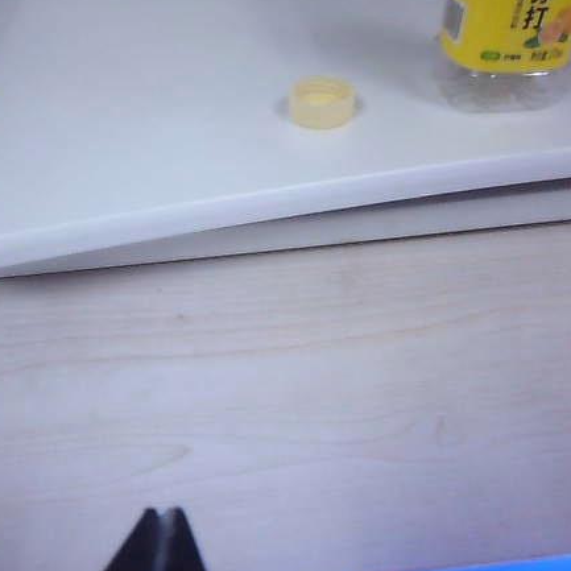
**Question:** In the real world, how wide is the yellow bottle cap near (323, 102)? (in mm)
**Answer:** 35 mm

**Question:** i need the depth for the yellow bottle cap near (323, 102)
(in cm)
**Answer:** 30.0 cm

